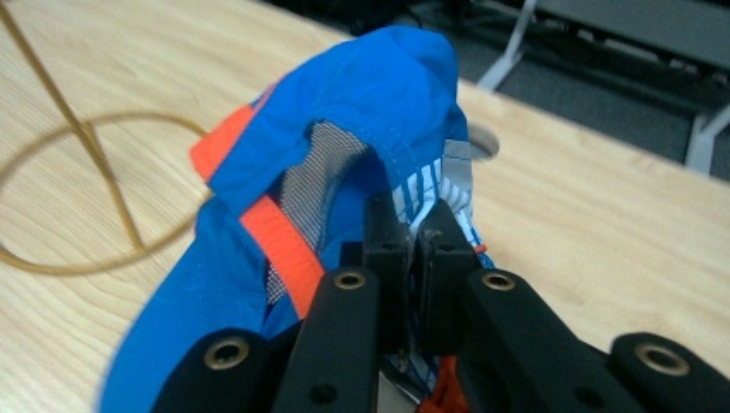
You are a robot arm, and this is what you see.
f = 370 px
Give me the range from the camera to pixel (376, 236). Roughly is fine. Say it as you would aloud.
eight centimetres
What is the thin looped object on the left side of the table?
A tan cord or tube
Guess how far the cap at (345, 172) is from the lens. Roughly is fine. Say it as you would aloud.
twelve centimetres
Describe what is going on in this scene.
A black gripper reaches over a pale wooden table towards a crumpled fabric item in blue and orange. A tan cord lies looped on the table nearby. Dark flooring and metal furniture legs can be seen beyond the table.
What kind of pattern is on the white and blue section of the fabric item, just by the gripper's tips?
Stripes
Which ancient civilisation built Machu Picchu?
Machu Picchu was built by the Inca.
